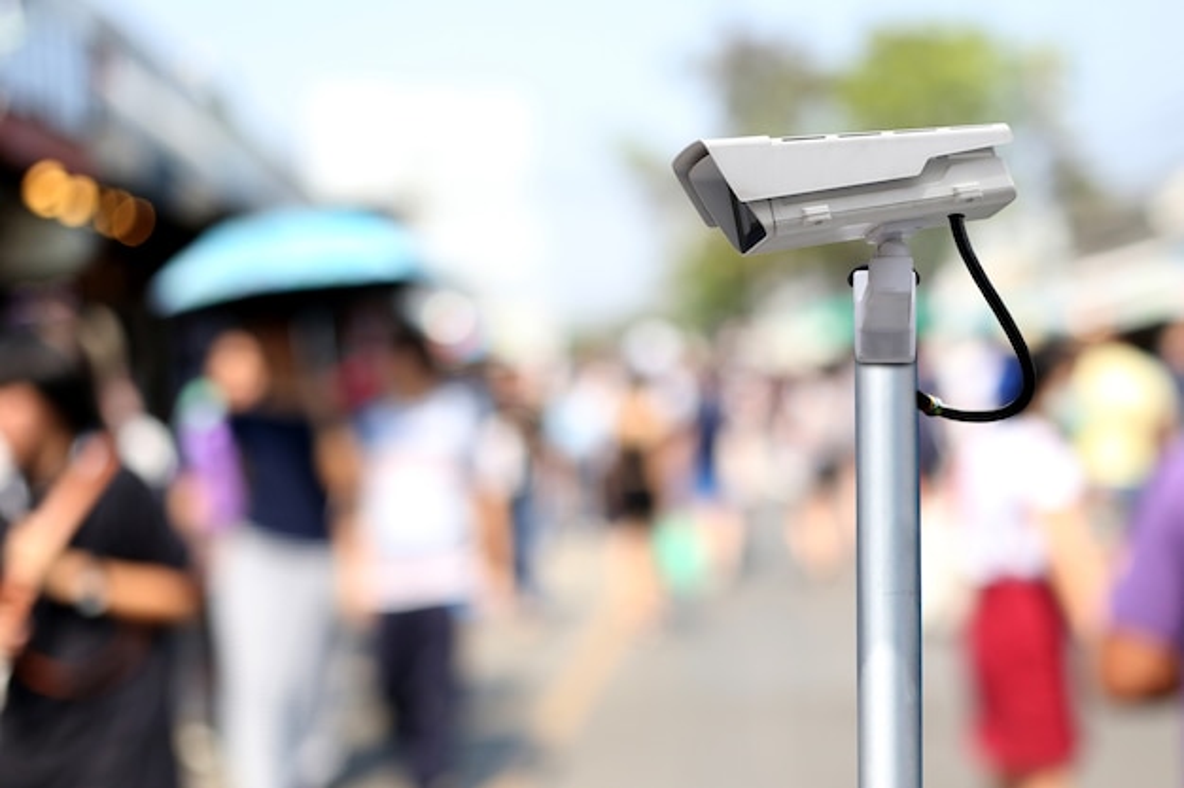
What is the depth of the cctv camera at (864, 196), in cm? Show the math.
Edges: (689, 200), (1010, 176)
Physical size ≈ 29.4 cm
Apparent size = √((1010 - 689)² + (200 - 176)²) = 322 px
Focal length ≈ 1550 px
Depth = focal length · physical size / apparent size = 1550 · 29.4 / 322 = 141.5 cm
